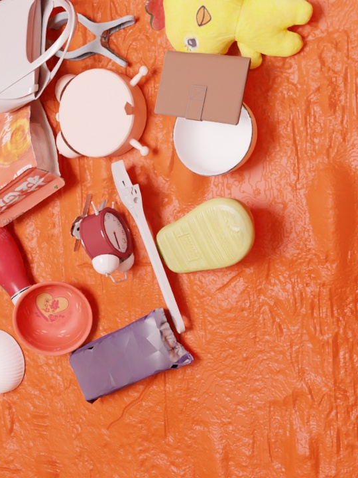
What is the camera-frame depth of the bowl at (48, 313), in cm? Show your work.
Opposite edges: (12, 318), (93, 318)
True span across the line of sight ≈ 13.3 cm
Span in the image = 93 - 12 = 81 px
Focal length ≈ 610 px
Distance from the camera = focal length · true span / span in the image = 610 · 13.3 / 81 = 100.2 cm
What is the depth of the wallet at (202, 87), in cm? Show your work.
Opposite edges: (160, 79), (244, 93)
True span across the line of sight ≈ 11.1 cm
Span in the image = √((244 - 160)² + (93 - 79)²) = 85 px
Distance from the camera = focal length · true span / span in the image = 610 · 11.1 / 85 = 79.7 cm
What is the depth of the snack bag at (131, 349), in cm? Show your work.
Opposite edges: (76, 379), (174, 335)
True span across the line of sight ≈ 16.9 cm
Span in the image = √((174 - 76)² + (379 - 335)²) = 107 px
Distance from the camera = focal length · true span / span in the image = 610 · 16.9 / 107 = 96.3 cm
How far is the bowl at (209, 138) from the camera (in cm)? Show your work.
Opposite edges: (175, 150), (256, 132)
True span across the line of sight ≈ 11.5 cm
Span in the image = √((256 - 175)² + (150 - 132)²) = 83 px
Distance from the camera = focal length · true span / span in the image = 610 · 11.5 / 83 = 84.5 cm
